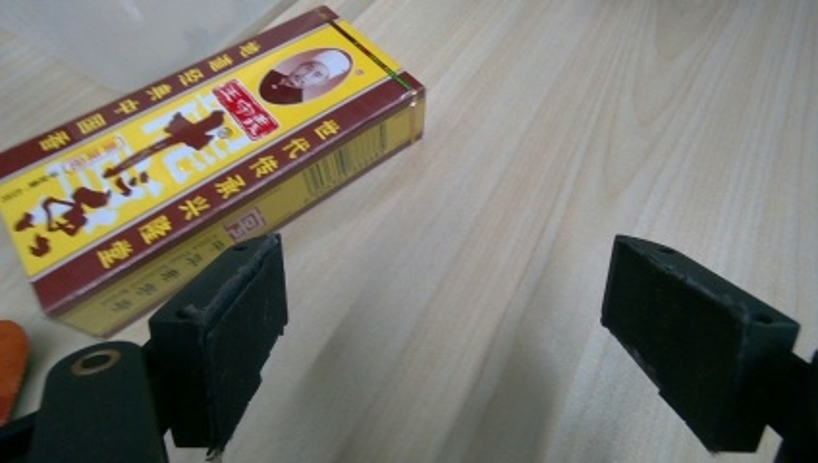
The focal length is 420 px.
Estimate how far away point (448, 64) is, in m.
0.18
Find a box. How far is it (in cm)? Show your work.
Pixel: (180, 170)
Edge pixels: (22, 259), (411, 77)
Apparent span = sqrt((411 - 22)**2 + (259 - 77)**2) = 429 px
Physical span ~ 11.9 cm
Distance = focal length * physical span / apparent span = 420 * 11.9 / 429 = 11.7 cm
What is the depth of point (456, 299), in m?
0.13
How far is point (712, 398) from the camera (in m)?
0.06
